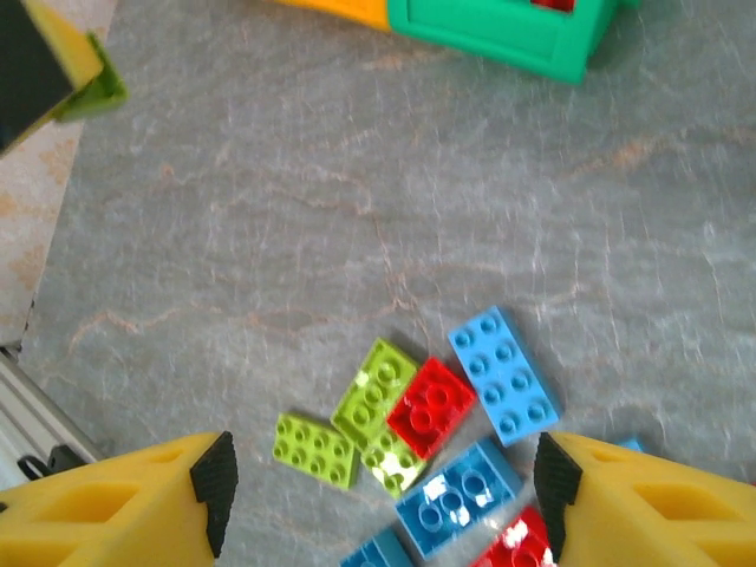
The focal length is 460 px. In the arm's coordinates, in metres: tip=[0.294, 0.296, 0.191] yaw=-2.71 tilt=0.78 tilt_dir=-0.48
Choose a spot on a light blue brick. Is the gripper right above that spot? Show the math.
Light blue brick: at (521, 404)
Where the gripper would land: (551, 387)
Error right in the picture ~ -0.014 m
Error up in the picture ~ -0.009 m
Picture right, in the arm's axes = (cos(yaw), sin(yaw)) = (cos(-2.71), sin(-2.71)) = (-0.908, -0.418)
Picture up, in the arm's axes = (-sin(yaw), cos(yaw)) = (0.418, -0.908)
Move = error right * picture right + error up * picture up = -0.014 * (-0.908, -0.418) + (-0.009) * (0.418, -0.908) = (0.009, 0.014) m
Goal = tip + move = (0.294, 0.296) + (0.009, 0.014) = (0.303, 0.310) m
Length of the move = sqrt(0.009**2 + 0.014**2) = 0.017 m
Lined up (within 0.02 m)? 0.017 < 0.02, so yes
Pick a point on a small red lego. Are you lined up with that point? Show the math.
Small red lego: at (437, 401)
Where the gripper would land: (551, 387)
Error right in the picture ~ -0.059 m
Error up in the picture ~ -0.009 m
Picture right, in the arm's axes = (cos(yaw), sin(yaw)) = (cos(-2.71), sin(-2.71)) = (-0.908, -0.418)
Picture up, in the arm's axes = (-sin(yaw), cos(yaw)) = (0.418, -0.908)
Move = error right * picture right + error up * picture up = -0.059 * (-0.908, -0.418) + (-0.009) * (0.418, -0.908) = (0.050, 0.033) m
Goal = tip + move = (0.294, 0.296) + (0.050, 0.033) = (0.344, 0.329) m
Length of the move = sqrt(0.050**2 + 0.033**2) = 0.060 m
Lined up (within 0.02 m)? 0.060 >= 0.02, so no
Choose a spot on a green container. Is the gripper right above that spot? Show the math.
Green container: at (549, 41)
Where the gripper would land: (551, 387)
Error right in the picture ~ 0.014 m
Error up in the picture ~ 0.163 m
Picture right, in the arm's axes = (cos(yaw), sin(yaw)) = (cos(-2.71), sin(-2.71)) = (-0.908, -0.418)
Picture up, in the arm's axes = (-sin(yaw), cos(yaw)) = (0.418, -0.908)
Move = error right * picture right + error up * picture up = 0.014 * (-0.908, -0.418) + 0.163 * (0.418, -0.908) = (0.055, -0.154) m
Goal = tip + move = (0.294, 0.296) + (0.055, -0.154) = (0.349, 0.142) m
Length of the move = sqrt(0.055**2 + (-0.154)**2) = 0.164 m
Lined up (within 0.02 m)? 0.164 >= 0.02, so no
